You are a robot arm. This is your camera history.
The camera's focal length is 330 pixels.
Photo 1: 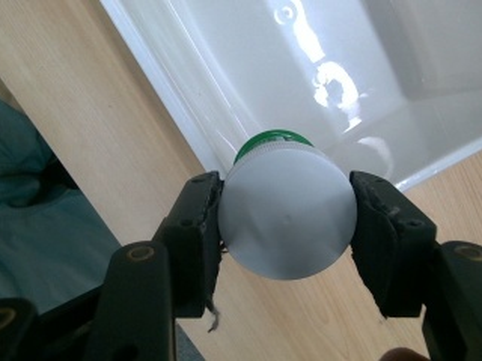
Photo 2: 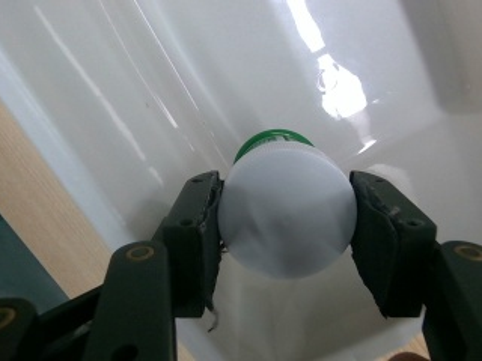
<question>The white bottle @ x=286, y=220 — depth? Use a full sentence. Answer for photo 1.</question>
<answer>The picture puts the white bottle @ x=286, y=220 at a depth of 9.1 cm.</answer>
